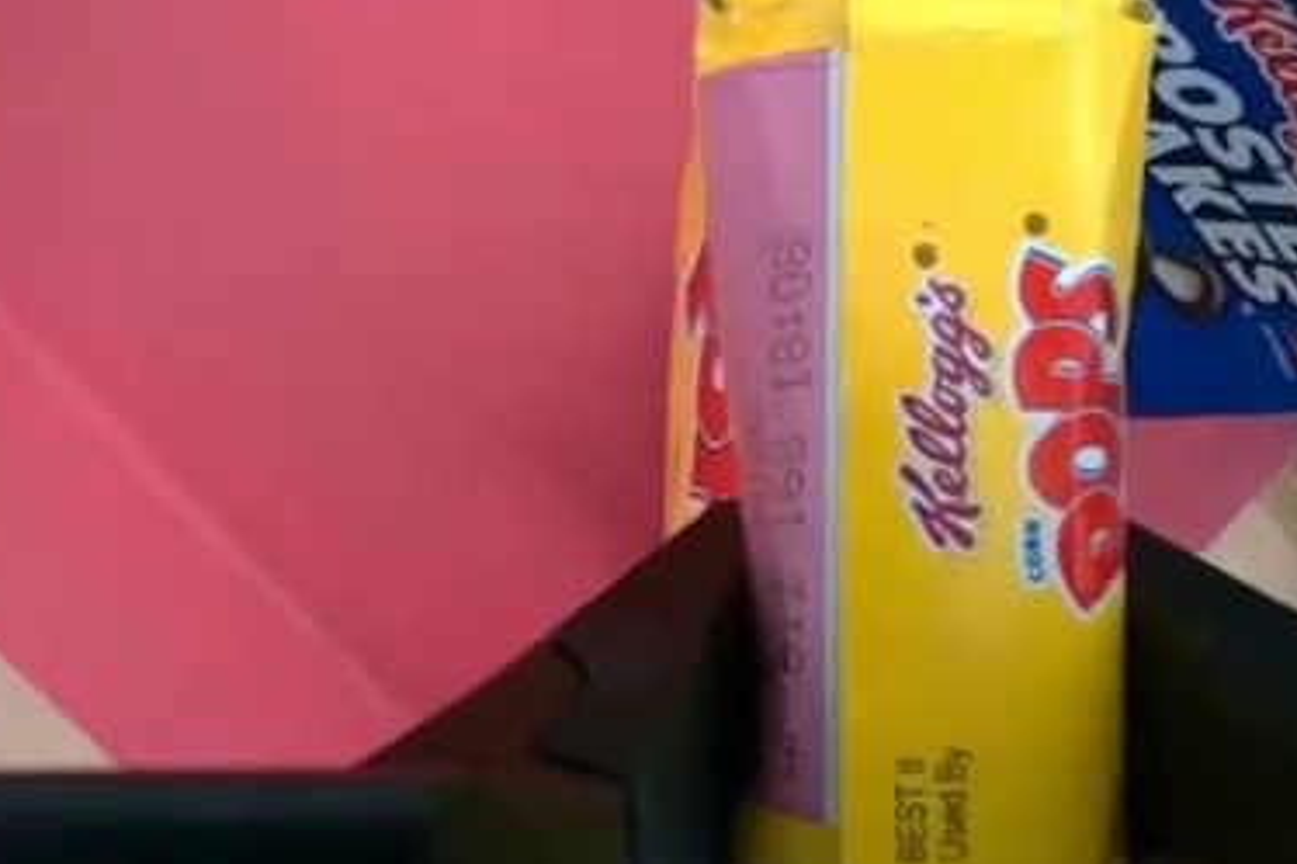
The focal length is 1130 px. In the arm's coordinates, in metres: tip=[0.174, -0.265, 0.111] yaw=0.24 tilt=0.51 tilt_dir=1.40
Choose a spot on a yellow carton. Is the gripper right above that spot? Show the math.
Yellow carton: at (941, 418)
Where the gripper would land: (896, 543)
Error right in the picture ≈ -0.008 m, ignoring height (the point only appears right of the landing spot because of the viewpoint)
Error up in the picture ≈ 0.010 m
Picture right, in the arm's axes = (cos(yaw), sin(yaw)) = (cos(0.24), sin(0.24)) = (0.971, 0.238)
Picture up, in the arm's axes = (-sin(yaw), cos(yaw)) = (-0.238, 0.971)
Move = error right * picture right + error up * picture up = -0.008 * (0.971, 0.238) + 0.010 * (-0.238, 0.971) = (-0.010, 0.008) m
Goal = tip + move = (0.174, -0.265) + (-0.010, 0.008) = (0.164, -0.257) m
Distance to move = sqrt((-0.010)^2 + 0.008^2) = 0.013 m
Lined up (within 0.02 m)? 0.013 < 0.02, so yes
